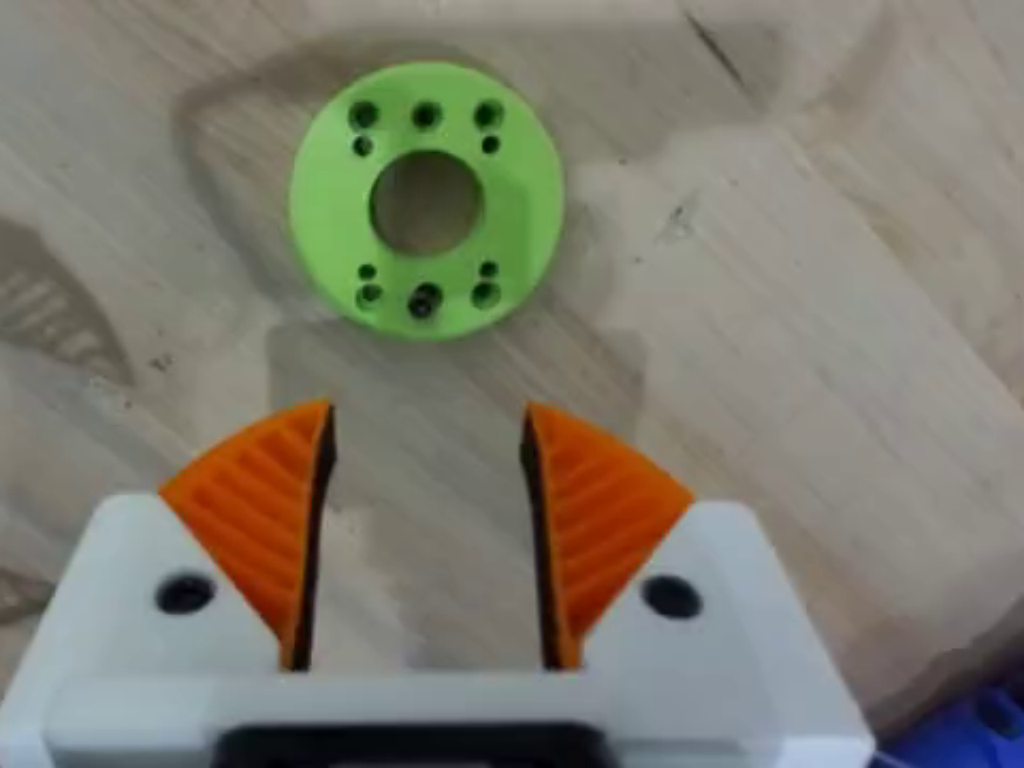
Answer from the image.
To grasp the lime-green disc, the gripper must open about 8.6 centimeters.
